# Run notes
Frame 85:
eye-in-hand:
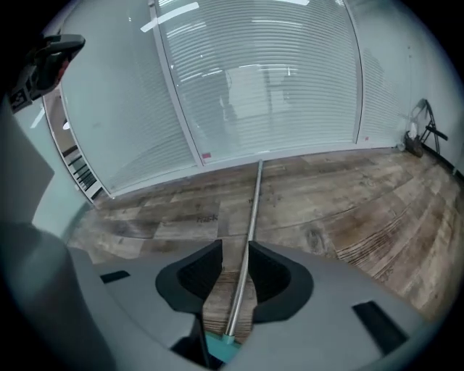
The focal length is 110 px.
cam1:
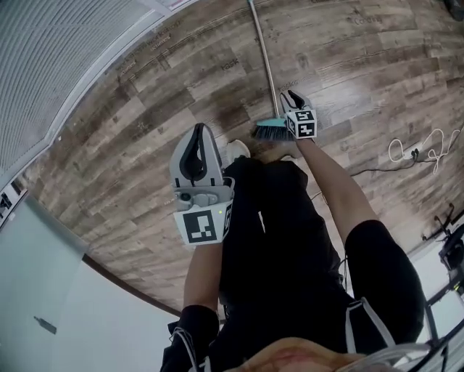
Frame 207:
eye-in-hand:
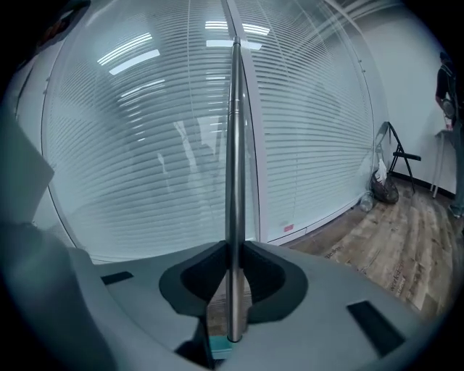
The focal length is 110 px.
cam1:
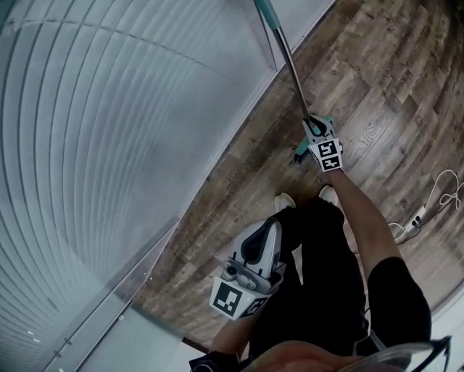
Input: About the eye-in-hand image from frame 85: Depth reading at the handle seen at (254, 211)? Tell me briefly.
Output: Along the camera's viewing axis, the handle seen at (254, 211) is 12.5 inches out.
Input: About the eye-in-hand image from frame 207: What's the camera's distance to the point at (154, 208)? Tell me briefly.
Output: The camera is separated from the point at (154, 208) by 11.2 inches.
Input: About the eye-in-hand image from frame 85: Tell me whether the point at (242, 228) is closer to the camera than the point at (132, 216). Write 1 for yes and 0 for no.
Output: 1
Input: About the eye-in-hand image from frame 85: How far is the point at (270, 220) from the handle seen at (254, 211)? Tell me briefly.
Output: Straight-line distance, the point at (270, 220) to the handle seen at (254, 211): 2.1 inches.
